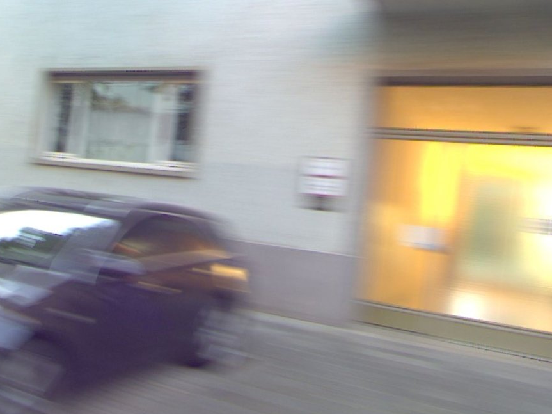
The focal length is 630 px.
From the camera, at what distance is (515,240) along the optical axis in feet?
26.4

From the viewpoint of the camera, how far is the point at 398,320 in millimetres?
8397

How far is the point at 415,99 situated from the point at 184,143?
19.8ft

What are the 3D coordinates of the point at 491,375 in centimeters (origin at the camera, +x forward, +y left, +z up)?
(681, -209, -162)

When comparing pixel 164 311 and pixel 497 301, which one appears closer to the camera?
pixel 164 311

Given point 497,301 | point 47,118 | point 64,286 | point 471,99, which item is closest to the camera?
point 64,286

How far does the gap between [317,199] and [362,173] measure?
2.12ft

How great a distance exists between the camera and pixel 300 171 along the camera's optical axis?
8.59 m

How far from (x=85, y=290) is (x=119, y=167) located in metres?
5.76

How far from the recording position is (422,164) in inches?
332

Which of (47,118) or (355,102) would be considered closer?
(355,102)

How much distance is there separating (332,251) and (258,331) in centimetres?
165

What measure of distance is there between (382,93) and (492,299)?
278 centimetres

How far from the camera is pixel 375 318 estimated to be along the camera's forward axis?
8.48m

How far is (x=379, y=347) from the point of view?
289 inches

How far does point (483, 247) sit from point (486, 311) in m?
0.72

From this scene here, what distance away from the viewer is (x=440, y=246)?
326 inches

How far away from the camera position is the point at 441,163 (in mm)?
8322

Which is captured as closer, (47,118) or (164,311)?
(164,311)

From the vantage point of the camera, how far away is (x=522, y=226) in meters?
8.07

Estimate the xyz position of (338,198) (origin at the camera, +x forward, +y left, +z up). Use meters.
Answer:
(8.41, -0.76, 0.11)

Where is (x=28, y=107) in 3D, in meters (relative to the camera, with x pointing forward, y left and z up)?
(10.28, 4.22, 1.66)

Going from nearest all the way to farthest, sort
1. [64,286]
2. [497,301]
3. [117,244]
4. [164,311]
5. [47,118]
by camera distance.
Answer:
1. [64,286]
2. [164,311]
3. [117,244]
4. [497,301]
5. [47,118]
